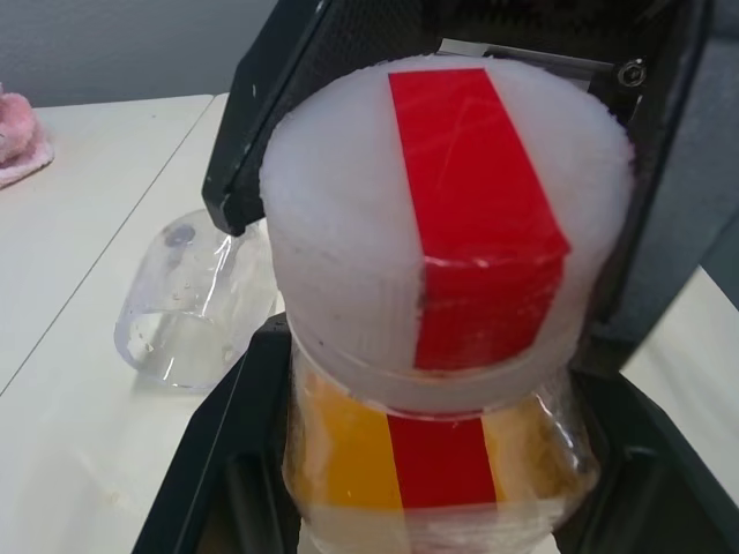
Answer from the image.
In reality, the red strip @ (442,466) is 0.012 m wide.
